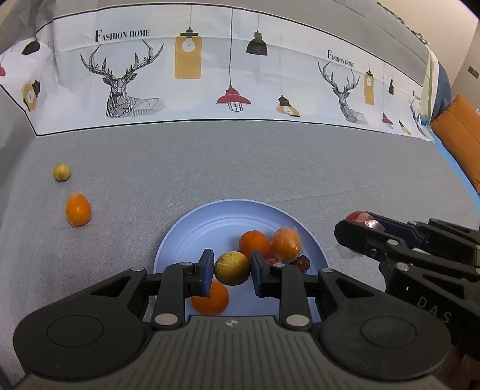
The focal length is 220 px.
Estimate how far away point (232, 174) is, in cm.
34.1
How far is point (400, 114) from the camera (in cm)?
71.2
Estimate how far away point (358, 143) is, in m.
0.503
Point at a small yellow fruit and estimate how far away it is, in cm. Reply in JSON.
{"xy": [62, 172], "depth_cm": 25.1}
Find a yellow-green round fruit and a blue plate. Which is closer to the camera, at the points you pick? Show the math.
Yellow-green round fruit: at (231, 267), depth ≈ 12.8 cm
Blue plate: at (209, 227), depth ≈ 26.7 cm
Compare the depths: 12.8 < 26.7
Closer: yellow-green round fruit
